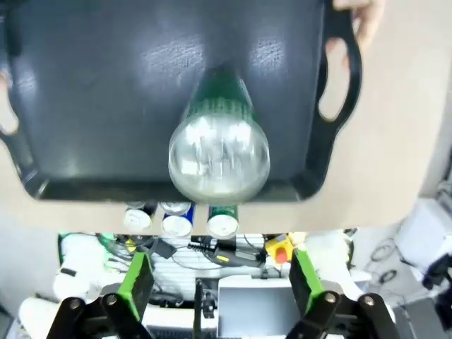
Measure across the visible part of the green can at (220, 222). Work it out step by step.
Physical span ~ 4.8 cm
Edge pixels: (207, 222), (238, 222)
Apparent span = 238 - 207 = 31 px
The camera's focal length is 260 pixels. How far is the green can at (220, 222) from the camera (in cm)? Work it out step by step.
Distance = focal length * physical span / apparent span = 260 * 4.8 / 31 = 40.3 cm
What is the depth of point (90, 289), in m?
0.717
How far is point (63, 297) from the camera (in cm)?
58.1
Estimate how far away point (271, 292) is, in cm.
88.1
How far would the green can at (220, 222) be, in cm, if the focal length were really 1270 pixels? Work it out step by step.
Distance = focal length * physical span / apparent span = 1270 * 4.8 / 31 = 196.6 cm
